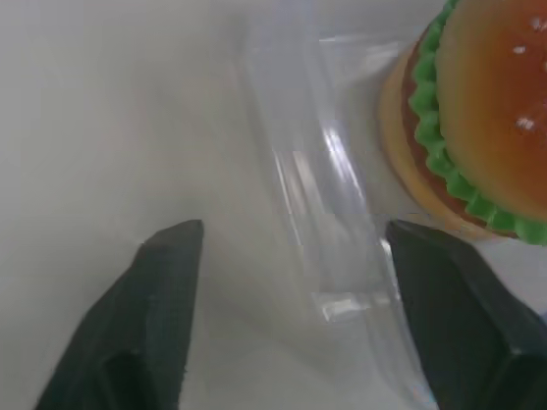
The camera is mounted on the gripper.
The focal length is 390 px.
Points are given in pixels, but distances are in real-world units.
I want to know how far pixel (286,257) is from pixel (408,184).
5.6 centimeters
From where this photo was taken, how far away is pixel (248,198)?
14.0 centimeters
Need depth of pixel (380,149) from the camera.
15.9 centimeters
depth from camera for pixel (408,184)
15.0 centimeters
